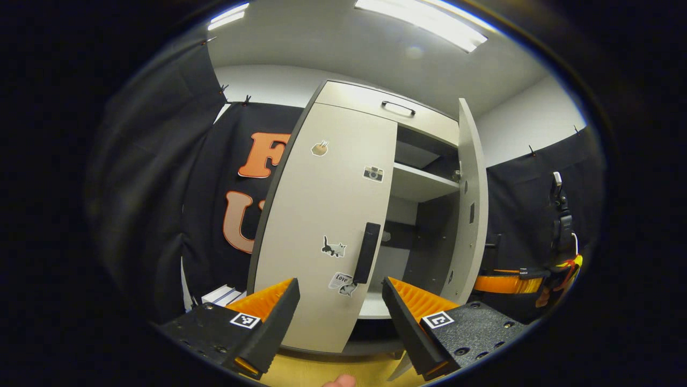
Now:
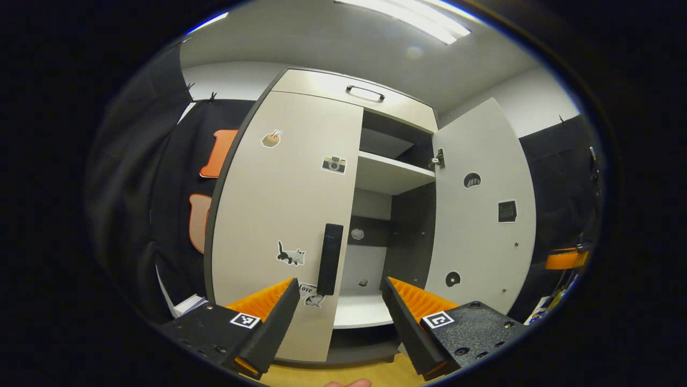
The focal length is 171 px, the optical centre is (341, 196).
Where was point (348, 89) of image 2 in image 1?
[383, 104]
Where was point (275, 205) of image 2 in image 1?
[323, 206]
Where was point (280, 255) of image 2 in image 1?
[324, 247]
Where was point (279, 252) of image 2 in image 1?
[324, 245]
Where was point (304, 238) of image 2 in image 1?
[346, 234]
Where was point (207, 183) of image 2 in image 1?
[245, 182]
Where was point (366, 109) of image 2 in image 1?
[399, 124]
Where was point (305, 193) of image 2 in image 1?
[349, 197]
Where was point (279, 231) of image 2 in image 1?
[324, 229]
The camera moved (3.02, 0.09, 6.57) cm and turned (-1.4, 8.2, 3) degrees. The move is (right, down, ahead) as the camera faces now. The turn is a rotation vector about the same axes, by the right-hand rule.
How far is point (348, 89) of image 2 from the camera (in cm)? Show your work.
Same point in image 1: (383, 104)
Lens distortion: too large to triangulate
Depth by eye ≈ 40.9 cm
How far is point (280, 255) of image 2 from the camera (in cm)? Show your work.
Same point in image 1: (324, 247)
Lens distortion: too large to triangulate
Depth by eye ≈ 28.2 cm
